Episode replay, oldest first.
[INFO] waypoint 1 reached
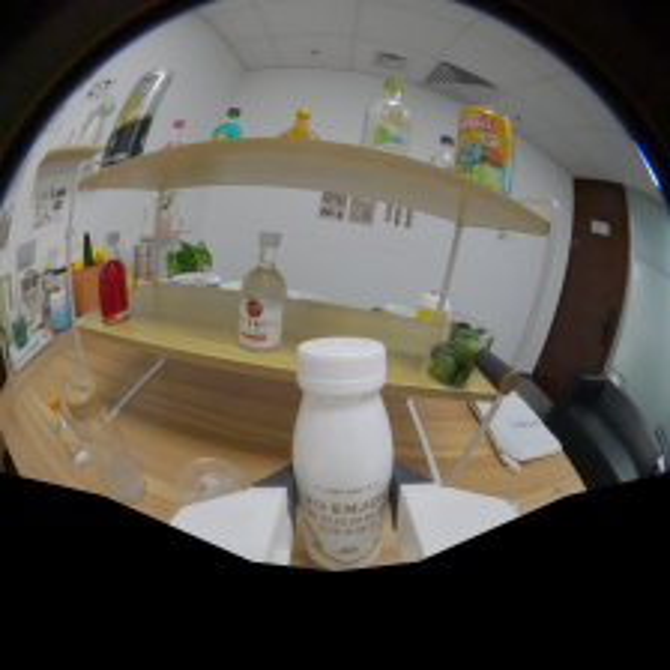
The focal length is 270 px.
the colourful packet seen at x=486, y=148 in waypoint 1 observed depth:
14.0cm
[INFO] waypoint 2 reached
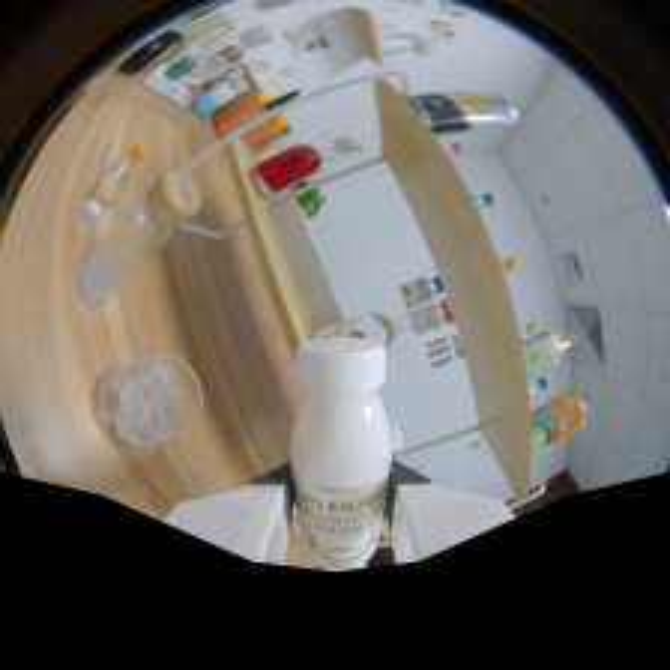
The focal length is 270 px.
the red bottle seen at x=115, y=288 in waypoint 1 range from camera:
19.5cm
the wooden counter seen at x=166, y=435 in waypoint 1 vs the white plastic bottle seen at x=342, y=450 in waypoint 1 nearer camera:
the white plastic bottle
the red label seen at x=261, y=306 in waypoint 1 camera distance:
19.7cm
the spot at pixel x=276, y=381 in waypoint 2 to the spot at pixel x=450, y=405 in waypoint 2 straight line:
194.8cm
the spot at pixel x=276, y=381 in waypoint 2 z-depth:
46.8cm
